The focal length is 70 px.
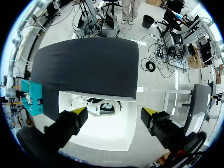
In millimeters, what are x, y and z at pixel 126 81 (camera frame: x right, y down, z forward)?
(75, -5, 434)

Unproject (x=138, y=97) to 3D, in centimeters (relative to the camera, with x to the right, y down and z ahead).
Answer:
(42.0, 25.6, 119.8)

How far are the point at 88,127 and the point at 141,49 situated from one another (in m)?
1.44

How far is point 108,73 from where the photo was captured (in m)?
0.44

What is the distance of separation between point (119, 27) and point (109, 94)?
4.979 ft

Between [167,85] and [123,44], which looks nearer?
[123,44]

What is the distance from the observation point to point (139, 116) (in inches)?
44.90

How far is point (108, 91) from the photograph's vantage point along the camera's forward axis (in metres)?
0.43

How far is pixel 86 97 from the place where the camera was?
1.220 feet

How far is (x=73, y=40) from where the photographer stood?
0.46 metres

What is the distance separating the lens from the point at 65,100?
337mm

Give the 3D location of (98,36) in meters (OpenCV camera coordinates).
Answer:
(-0.264, -0.817, 1.100)

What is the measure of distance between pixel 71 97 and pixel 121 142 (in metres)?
0.43

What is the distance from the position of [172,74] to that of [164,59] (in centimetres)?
35.3

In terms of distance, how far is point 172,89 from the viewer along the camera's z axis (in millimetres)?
1195

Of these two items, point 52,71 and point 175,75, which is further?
point 175,75

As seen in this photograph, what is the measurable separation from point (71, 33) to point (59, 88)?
5.349 feet

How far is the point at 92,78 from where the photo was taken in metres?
0.44

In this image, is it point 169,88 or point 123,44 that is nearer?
point 123,44

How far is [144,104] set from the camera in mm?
1189

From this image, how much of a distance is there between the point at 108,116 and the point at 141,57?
118.2 centimetres
